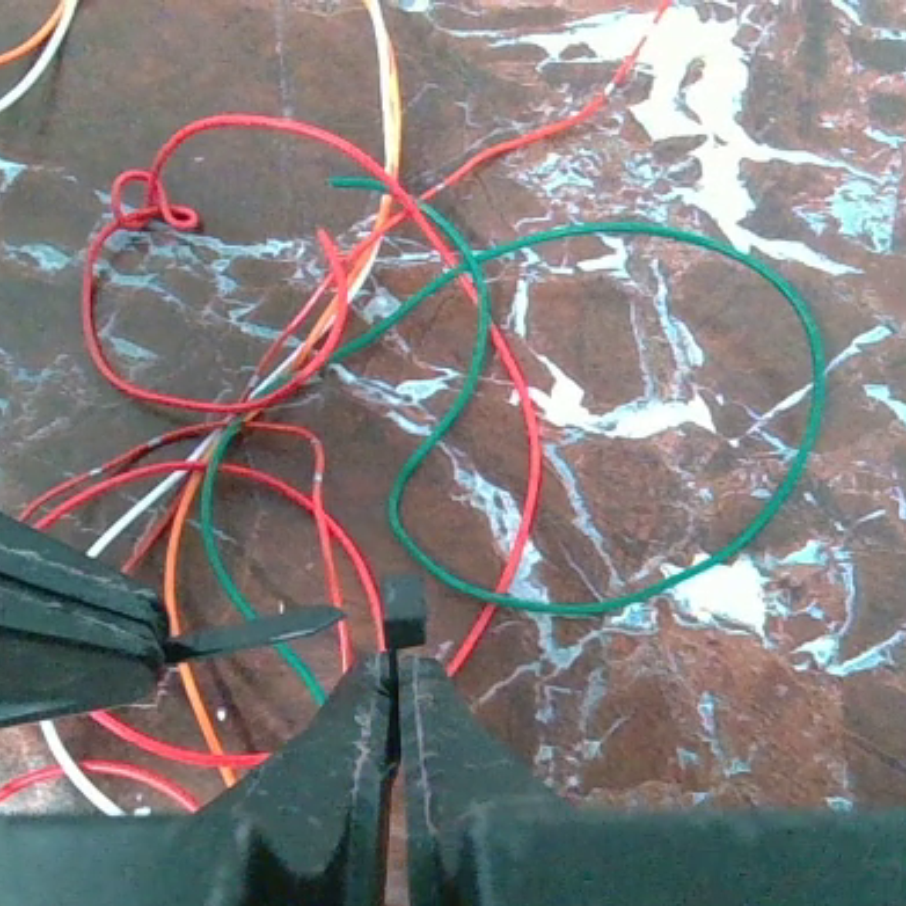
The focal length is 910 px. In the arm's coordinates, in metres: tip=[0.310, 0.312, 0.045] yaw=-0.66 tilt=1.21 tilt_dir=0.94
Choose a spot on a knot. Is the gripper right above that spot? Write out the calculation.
Knot: at (154, 207)
Going straight down, the gripper lands at: (388, 706)
Gap right in the image ≈ -0.056 m
Gap up in the image ≈ 0.119 m
Image right, in the arm's axes = (cos(yaw), sin(yaw)) = (cos(-0.66), sin(-0.66)) = (0.790, -0.613)
Image up, in the arm's axes = (-sin(yaw), cos(yaw)) = (0.613, 0.790)
Move = gap right * image right + gap up * image up = -0.056 * (0.790, -0.613) + 0.119 * (0.613, 0.790) = (0.029, 0.128) m
Goal = tip + move = (0.310, 0.312) + (0.029, 0.128) = (0.339, 0.440) m
Distance to move = sqrt(0.029^2 + 0.128^2) = 0.131 m
Lined up (within 0.02 m)? 0.131 >= 0.02, so no
